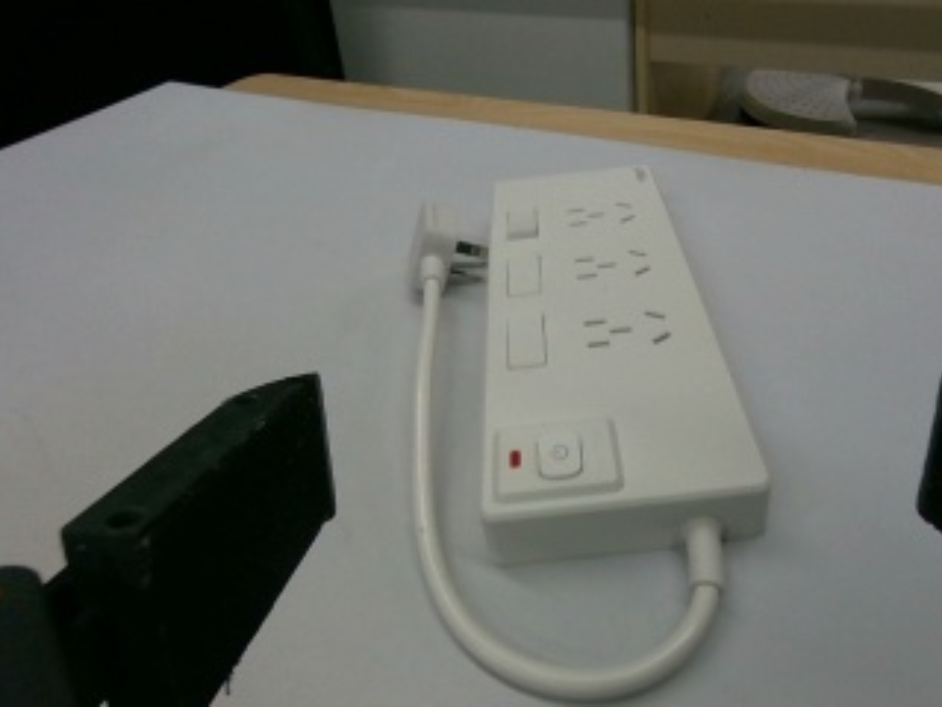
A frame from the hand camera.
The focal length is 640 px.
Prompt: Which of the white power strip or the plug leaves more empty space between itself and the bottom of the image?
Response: The plug.

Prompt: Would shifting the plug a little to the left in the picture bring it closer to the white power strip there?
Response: No.

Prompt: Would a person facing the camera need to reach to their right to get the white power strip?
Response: No.

